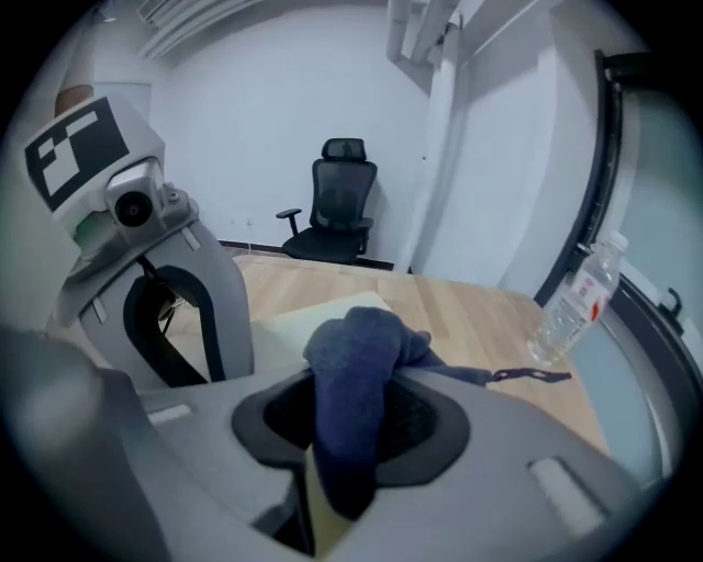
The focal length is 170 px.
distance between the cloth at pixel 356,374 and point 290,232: 73.8 inches
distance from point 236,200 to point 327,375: 84.7 inches
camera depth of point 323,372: 2.8 inches
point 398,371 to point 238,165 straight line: 82.5 inches
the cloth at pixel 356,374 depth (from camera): 2.6 inches
